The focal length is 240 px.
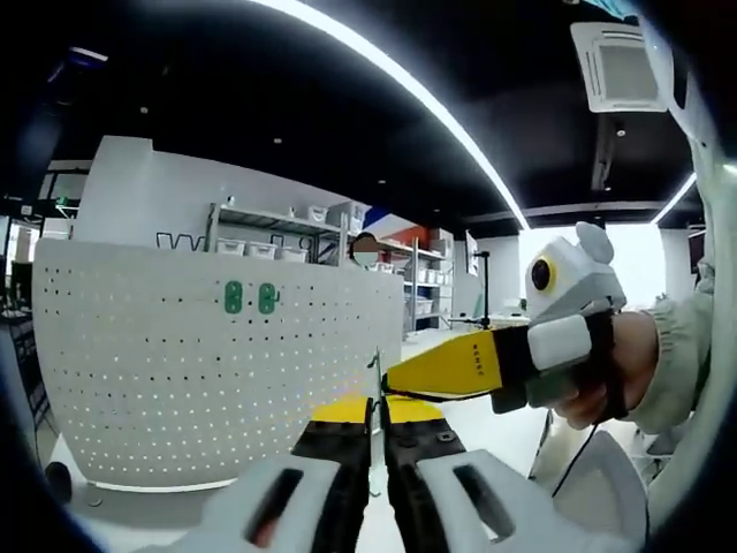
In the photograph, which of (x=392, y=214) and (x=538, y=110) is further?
(x=392, y=214)

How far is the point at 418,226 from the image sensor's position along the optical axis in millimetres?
5227

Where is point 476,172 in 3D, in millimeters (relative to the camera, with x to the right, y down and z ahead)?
(1584, -1664, 3224)

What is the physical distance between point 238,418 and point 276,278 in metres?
0.22

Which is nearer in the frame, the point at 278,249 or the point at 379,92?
the point at 379,92

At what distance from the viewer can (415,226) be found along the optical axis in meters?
5.15

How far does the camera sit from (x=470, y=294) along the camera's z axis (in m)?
5.41

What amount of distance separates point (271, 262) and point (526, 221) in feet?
18.63

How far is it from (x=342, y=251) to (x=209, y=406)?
2.60 metres

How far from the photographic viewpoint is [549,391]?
9.0 centimetres

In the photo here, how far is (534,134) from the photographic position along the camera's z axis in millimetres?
2044

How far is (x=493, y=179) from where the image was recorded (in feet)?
9.21

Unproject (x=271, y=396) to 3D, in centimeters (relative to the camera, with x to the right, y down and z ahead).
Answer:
(-15.5, 17.7, 32.1)

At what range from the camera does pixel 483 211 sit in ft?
15.56

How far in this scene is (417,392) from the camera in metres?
0.10

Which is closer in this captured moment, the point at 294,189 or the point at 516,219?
the point at 294,189

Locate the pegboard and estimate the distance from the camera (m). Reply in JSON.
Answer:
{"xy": [207, 357], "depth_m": 0.258}

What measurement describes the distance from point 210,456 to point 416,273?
3451 millimetres
